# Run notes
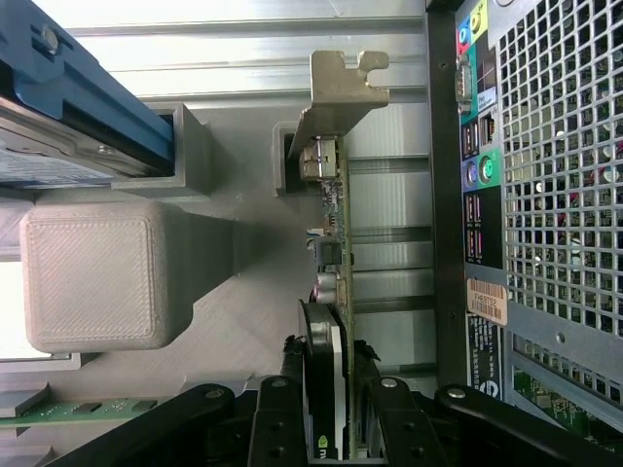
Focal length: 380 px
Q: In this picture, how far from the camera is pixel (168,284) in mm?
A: 72
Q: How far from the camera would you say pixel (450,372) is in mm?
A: 205
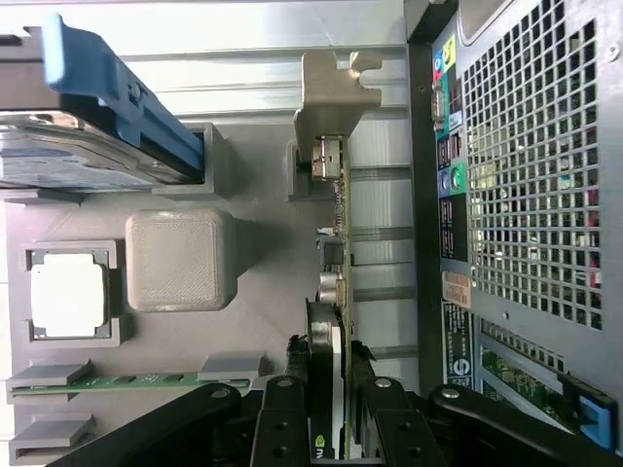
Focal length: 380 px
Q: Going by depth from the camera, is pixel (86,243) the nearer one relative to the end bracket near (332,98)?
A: nope
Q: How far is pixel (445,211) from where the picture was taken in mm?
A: 231
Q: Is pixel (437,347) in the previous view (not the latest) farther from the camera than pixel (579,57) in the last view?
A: yep
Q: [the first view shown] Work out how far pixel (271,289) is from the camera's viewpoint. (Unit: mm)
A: 214
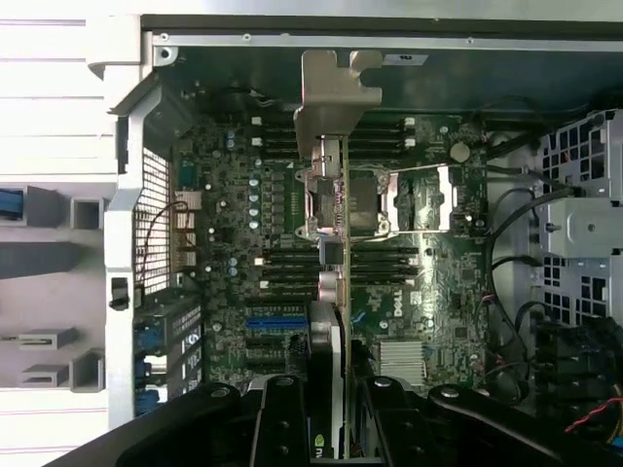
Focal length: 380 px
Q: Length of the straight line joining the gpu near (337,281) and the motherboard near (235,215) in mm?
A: 246
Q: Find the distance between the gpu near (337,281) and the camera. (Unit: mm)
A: 151
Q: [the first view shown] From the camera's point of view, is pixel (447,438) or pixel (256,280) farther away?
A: pixel (256,280)
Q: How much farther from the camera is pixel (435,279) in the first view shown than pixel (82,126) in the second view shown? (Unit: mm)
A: 102
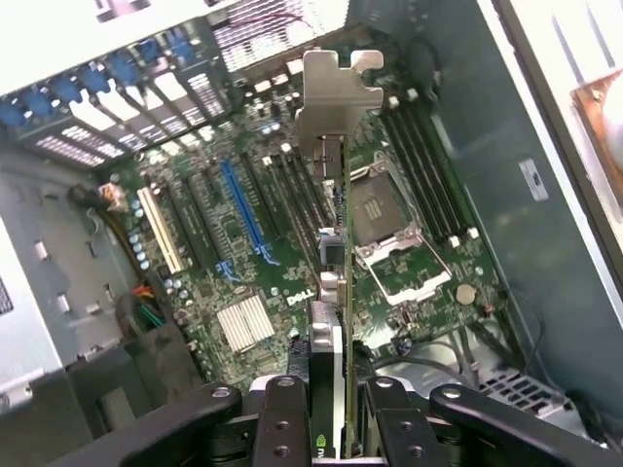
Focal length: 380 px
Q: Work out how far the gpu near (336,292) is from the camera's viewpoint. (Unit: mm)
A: 153
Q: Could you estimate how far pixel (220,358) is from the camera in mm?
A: 373
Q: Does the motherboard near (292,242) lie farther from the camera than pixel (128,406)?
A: yep
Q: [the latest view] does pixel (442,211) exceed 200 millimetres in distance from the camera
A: yep
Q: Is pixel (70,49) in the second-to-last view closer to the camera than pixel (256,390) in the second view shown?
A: nope
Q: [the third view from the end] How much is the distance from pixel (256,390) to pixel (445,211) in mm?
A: 168
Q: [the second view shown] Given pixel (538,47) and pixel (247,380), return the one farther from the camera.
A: pixel (247,380)
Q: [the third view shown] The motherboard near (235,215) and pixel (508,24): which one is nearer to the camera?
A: pixel (508,24)
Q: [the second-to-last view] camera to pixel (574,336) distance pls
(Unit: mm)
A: 301
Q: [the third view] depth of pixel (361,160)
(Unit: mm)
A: 380
